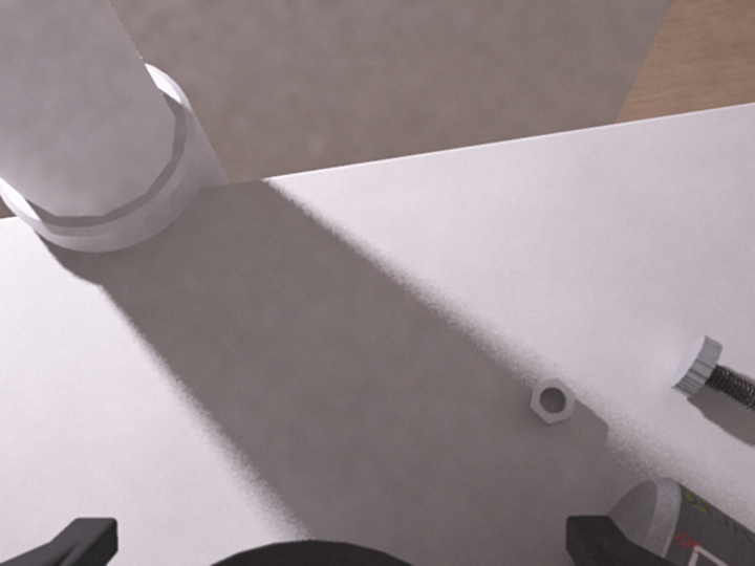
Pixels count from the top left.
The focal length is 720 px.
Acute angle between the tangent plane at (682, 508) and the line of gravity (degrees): 44°
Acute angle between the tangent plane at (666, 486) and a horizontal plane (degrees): 72°
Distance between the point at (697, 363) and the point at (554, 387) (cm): 5.3 cm
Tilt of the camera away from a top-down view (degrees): 20°
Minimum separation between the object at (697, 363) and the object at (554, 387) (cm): 3.6 cm
